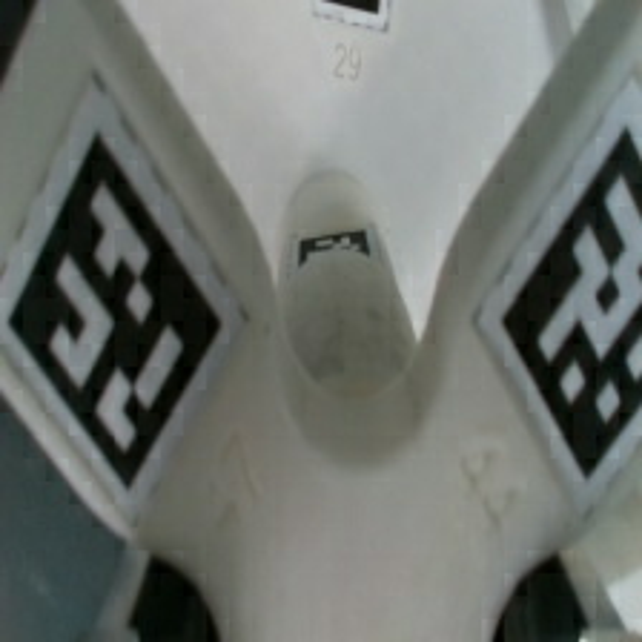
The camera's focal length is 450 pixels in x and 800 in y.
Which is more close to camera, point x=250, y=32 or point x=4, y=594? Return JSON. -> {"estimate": "point x=250, y=32"}
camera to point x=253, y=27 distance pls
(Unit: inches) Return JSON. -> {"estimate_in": 6.0}
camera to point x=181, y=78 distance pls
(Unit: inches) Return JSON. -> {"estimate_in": 6.2}
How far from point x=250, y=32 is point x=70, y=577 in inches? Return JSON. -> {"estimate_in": 6.2}
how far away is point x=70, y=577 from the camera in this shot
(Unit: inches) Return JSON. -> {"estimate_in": 8.0}
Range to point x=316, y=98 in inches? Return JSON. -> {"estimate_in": 6.3}
